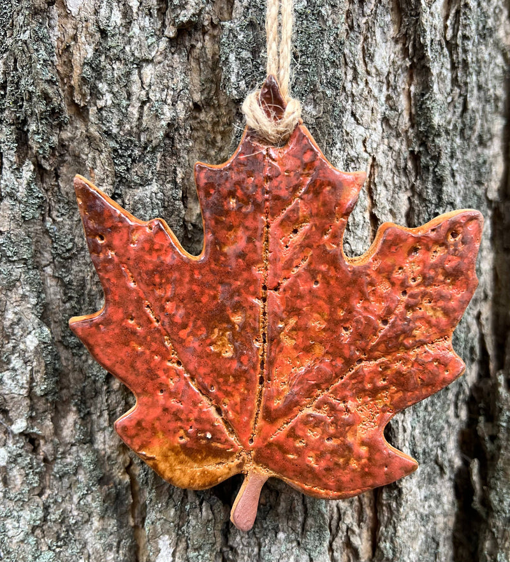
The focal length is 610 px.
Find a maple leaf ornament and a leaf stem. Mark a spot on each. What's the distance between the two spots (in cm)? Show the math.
Maple leaf ornament: at (274, 324), depth ≈ 15.4 cm
Leaf stem: at (247, 501), depth ≈ 15.5 cm
Difference across the image ≈ 4.5 cm
Depth difference = 15.5 - 15.4 = 0.1 cm
Distance = √(difference across the image² + depth difference²) = √(4.5² + 0.1²) = 4.5 cm
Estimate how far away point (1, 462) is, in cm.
17.0
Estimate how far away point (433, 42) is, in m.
0.177
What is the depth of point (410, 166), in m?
0.182
